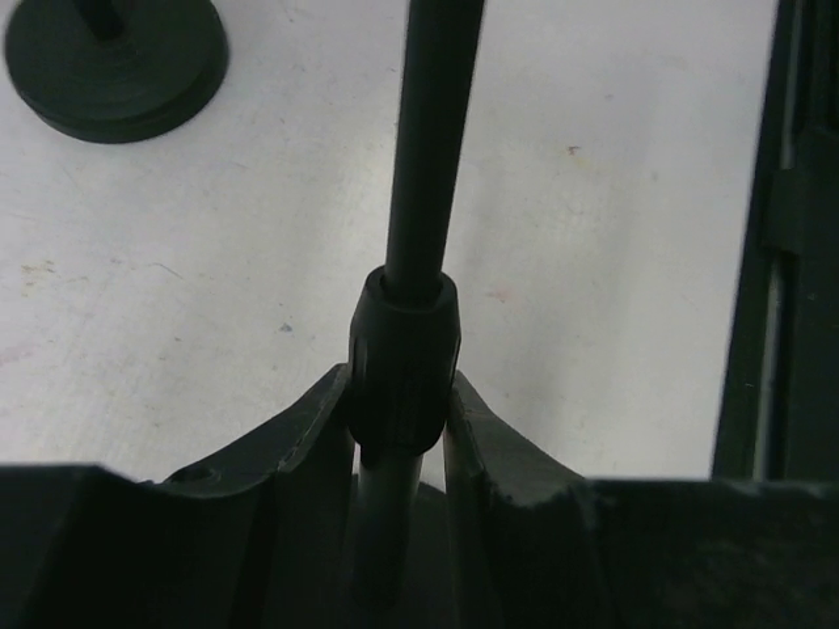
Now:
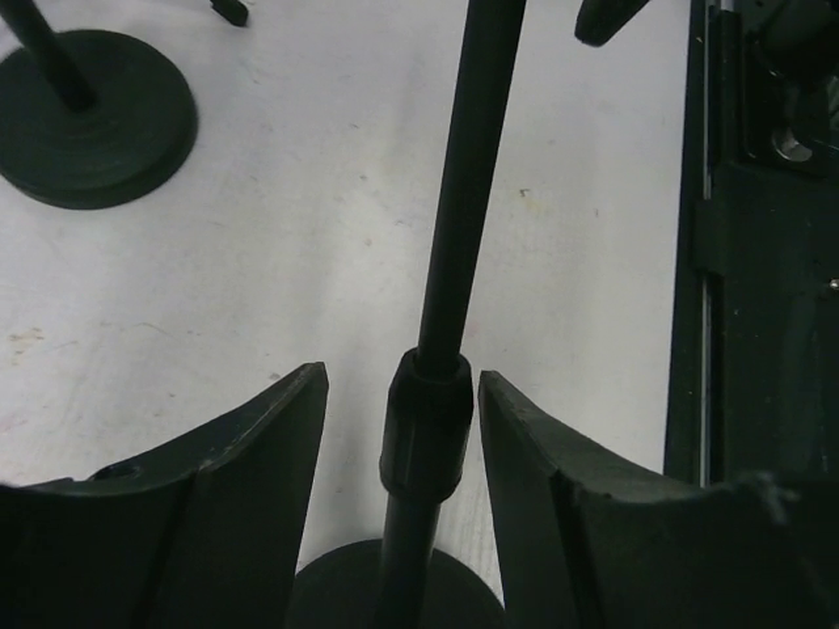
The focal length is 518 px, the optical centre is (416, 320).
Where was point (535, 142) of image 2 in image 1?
[590, 96]
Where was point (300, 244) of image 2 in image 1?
[325, 191]
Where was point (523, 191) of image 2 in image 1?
[572, 149]
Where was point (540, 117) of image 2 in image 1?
[598, 69]
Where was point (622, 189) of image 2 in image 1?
[686, 152]
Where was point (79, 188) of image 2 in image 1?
[100, 118]
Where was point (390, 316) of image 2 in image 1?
hidden
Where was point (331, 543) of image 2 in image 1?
hidden
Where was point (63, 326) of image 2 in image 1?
[75, 261]
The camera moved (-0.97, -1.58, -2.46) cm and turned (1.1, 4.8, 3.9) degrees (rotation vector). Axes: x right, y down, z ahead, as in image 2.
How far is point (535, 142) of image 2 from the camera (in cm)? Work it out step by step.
In image 1: (590, 96)
Lens distortion: small
Corrected for the turn = (590, 96) rotated by (-1.1, -4.8, -3.9) degrees = (527, 103)
Shift in y = 103 - 142 = -39 px
Pixels from centre = 103 - 320 = -217 px
Depth = (focal length * move down - pixels from centre * move ahead) / shift = (518 * (-1.58) - (-217) * (-2.46)) / (-39) = (-818.44 - 533.82) / (-39) = -1352.26 / (-39) = 34.7 cm
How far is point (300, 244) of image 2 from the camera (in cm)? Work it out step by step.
In image 1: (325, 191)
Lens distortion: small
Corrected for the turn = (325, 191) rotated by (-1.1, -4.8, -3.9) degrees = (272, 207)
Shift in y = 207 - 244 = -37 px
Pixels from centre = 207 - 320 = -113 px
Depth = (focal length * move down - pixels from centre * move ahead) / shift = (518 * (-1.58) - (-113) * (-2.46)) / (-37) = (-818.44 - 277.98) / (-37) = -1096.42 / (-37) = 29.6 cm
